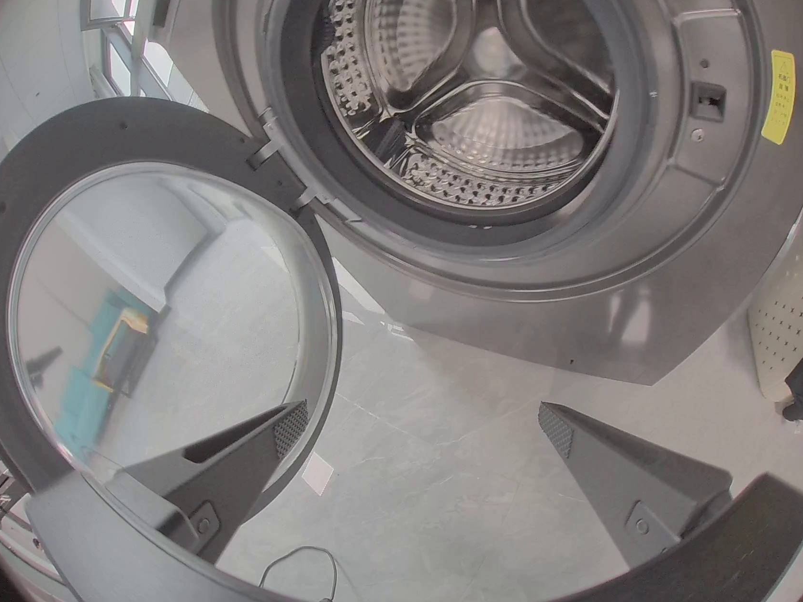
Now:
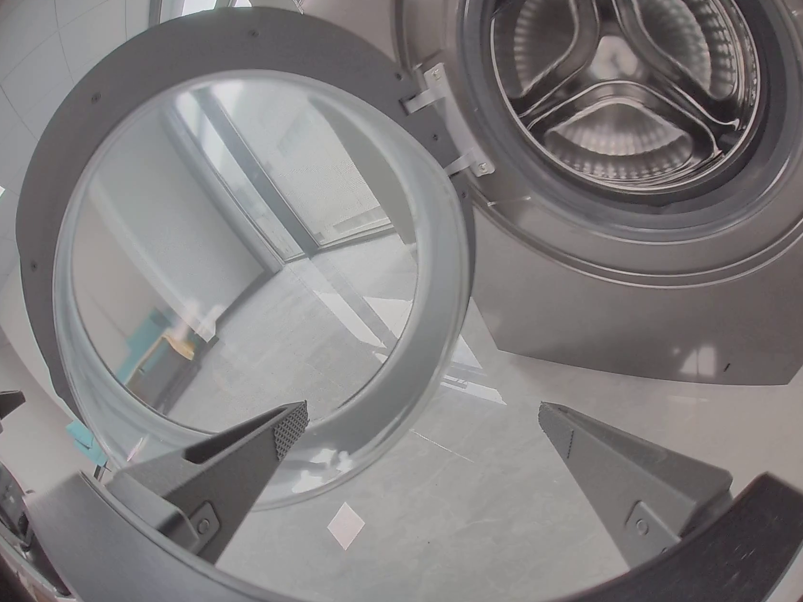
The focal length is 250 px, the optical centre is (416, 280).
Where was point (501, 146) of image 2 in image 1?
[331, 184]
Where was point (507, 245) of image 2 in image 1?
[363, 251]
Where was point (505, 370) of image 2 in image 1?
[401, 336]
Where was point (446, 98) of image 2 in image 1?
[284, 146]
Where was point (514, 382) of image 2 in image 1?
[405, 347]
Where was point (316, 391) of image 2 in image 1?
[260, 354]
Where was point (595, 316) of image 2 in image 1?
[446, 307]
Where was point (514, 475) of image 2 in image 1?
[397, 424]
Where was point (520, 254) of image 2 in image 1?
[374, 258]
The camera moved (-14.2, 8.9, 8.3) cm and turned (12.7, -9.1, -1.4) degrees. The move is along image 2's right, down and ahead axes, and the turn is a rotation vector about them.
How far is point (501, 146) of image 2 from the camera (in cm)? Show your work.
Match in image 1: (331, 184)
Lens distortion: too large to triangulate
Depth ≈ 23.5 cm
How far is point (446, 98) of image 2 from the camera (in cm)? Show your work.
Match in image 1: (284, 146)
Lens distortion: too large to triangulate
Depth ≈ 22.8 cm
